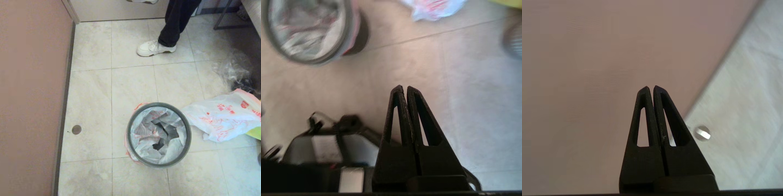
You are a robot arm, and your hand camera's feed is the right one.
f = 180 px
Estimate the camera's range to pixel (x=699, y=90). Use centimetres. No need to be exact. Somewhere near 74 centimetres.
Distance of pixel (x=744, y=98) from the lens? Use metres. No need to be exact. Estimated at 0.75 metres.
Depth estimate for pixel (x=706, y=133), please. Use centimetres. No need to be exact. Close to 72 centimetres.
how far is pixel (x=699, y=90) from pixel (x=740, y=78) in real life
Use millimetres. It comes to 190 millimetres.
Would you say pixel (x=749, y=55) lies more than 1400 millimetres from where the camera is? No.
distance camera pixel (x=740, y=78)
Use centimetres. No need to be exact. Looks like 78 centimetres.
